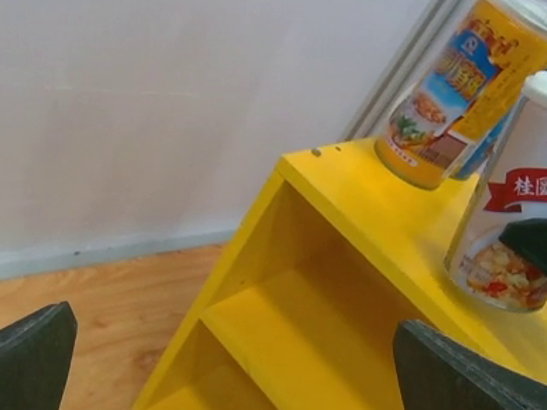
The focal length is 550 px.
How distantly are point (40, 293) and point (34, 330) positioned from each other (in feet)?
1.824

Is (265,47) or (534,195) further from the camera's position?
(265,47)

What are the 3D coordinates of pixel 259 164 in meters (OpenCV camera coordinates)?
(-0.022, -0.059, 0.832)

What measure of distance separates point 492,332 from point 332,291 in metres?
0.236

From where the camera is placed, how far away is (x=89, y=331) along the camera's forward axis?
24.25 inches

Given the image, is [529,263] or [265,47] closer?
[529,263]

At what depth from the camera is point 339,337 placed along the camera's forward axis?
0.517 metres

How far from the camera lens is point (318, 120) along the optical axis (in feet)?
2.778

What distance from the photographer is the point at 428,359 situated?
124mm

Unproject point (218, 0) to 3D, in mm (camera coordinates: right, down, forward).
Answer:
(-57, -207, 580)

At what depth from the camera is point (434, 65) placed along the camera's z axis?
1.412 feet

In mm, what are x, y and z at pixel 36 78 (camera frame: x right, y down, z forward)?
(-221, -118, 510)

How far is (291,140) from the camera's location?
0.842 m

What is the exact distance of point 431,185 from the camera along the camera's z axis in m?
0.459

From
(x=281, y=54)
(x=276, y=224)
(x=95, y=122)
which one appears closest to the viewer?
(x=276, y=224)

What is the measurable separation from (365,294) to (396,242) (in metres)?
0.230

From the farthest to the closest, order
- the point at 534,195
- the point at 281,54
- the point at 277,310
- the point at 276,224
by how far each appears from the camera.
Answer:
the point at 281,54 → the point at 277,310 → the point at 276,224 → the point at 534,195

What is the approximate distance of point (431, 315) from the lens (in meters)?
0.341

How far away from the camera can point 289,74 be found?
73.0 centimetres

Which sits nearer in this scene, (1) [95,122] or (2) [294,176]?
(2) [294,176]

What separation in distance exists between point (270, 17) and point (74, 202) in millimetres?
313

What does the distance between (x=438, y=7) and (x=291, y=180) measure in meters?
0.531

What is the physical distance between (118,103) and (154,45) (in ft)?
0.240
